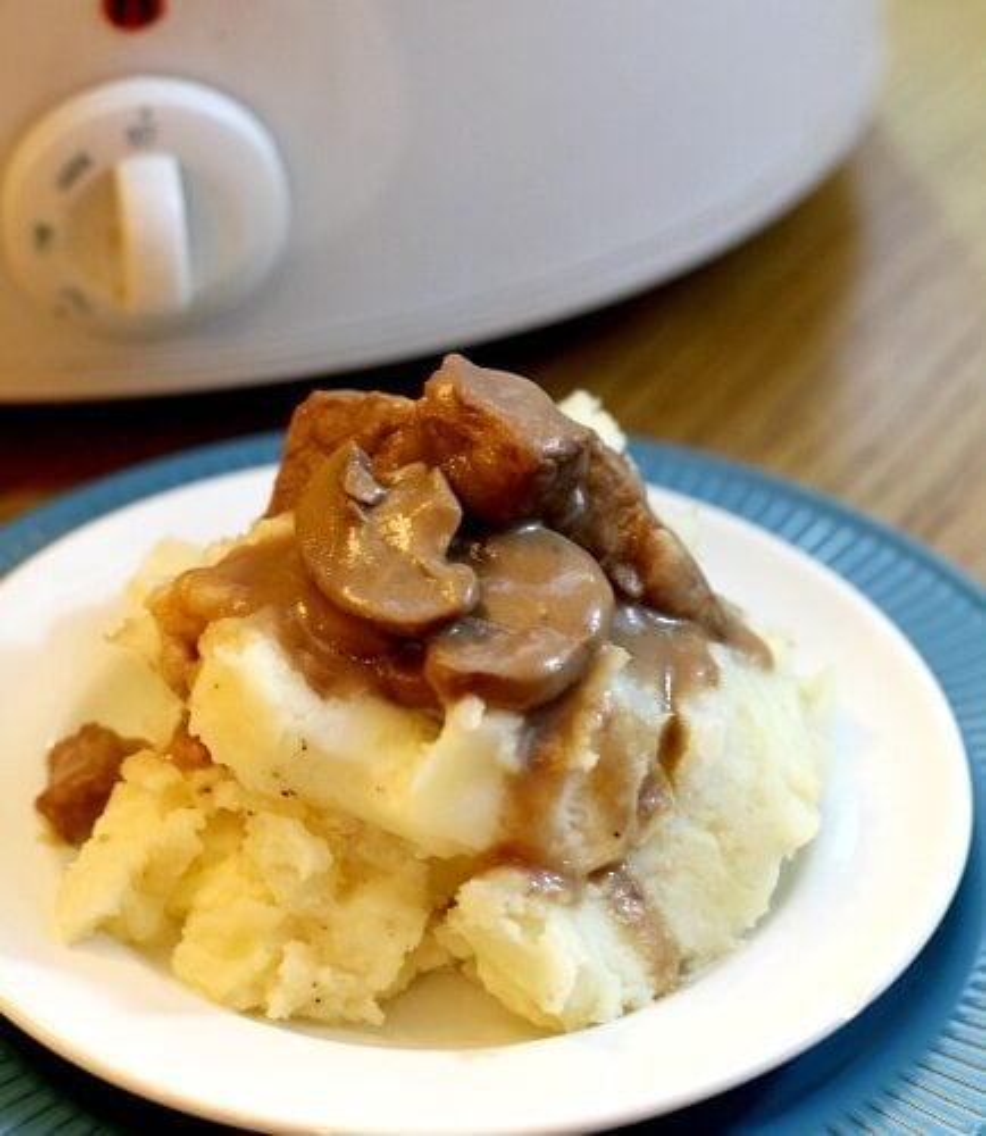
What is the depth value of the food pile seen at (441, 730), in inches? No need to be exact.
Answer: Close to 18 in.
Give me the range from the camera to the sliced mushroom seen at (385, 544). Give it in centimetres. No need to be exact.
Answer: About 47 cm from the camera.
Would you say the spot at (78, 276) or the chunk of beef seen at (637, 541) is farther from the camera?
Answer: The spot at (78, 276), it's more distant.
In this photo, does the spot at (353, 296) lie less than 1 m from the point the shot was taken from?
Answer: Yes.
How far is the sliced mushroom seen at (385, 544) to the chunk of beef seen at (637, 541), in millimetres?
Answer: The distance is about 54 mm.
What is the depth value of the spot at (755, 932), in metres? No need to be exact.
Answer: 0.49 m.
